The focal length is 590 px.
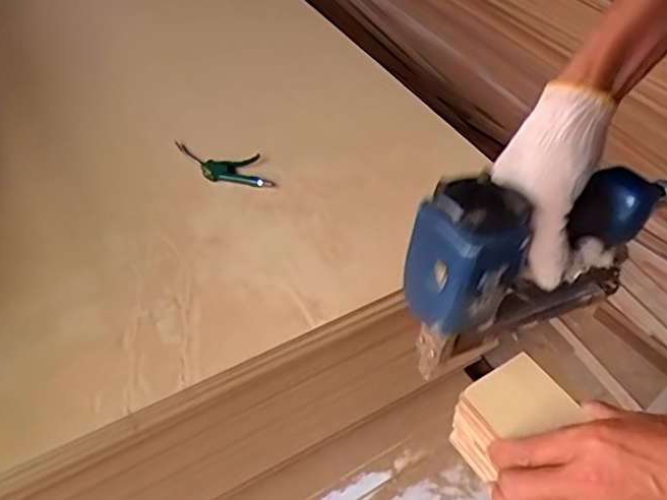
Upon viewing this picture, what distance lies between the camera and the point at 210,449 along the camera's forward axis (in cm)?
101.4

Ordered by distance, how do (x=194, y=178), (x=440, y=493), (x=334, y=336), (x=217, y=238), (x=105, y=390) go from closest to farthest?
(x=105, y=390), (x=334, y=336), (x=217, y=238), (x=440, y=493), (x=194, y=178)

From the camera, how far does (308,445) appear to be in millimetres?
1173

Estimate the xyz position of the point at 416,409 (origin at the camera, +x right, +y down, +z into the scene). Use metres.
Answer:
(0.183, 0.352, 1.314)

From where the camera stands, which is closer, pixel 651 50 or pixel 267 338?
pixel 651 50

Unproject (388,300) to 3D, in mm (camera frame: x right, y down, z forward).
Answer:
(97, 88, 1038)

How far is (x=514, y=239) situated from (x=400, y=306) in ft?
2.306

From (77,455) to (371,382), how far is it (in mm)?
559

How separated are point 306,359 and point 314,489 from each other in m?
0.362

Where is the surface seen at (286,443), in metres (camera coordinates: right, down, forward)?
(-0.091, 0.371, 1.127)

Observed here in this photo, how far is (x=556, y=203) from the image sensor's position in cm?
39.1

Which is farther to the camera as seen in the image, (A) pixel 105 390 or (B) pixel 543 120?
(A) pixel 105 390

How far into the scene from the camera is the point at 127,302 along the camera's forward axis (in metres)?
1.104

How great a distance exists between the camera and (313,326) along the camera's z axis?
0.985 meters

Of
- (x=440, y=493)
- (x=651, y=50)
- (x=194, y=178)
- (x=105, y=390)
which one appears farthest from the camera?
(x=194, y=178)

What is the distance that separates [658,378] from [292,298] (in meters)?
1.059

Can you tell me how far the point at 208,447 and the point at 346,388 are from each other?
0.936 feet

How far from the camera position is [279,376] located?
3.322 ft

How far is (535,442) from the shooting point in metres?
0.371

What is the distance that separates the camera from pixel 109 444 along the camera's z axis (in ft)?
2.863

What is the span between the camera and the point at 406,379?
123.6 cm

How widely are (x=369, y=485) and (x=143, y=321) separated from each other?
0.604 m
